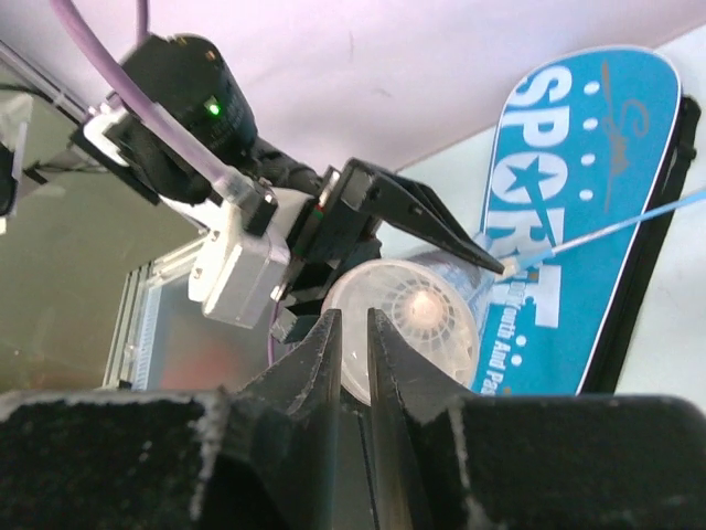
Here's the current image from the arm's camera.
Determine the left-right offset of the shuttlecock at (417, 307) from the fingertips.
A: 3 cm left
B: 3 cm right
B
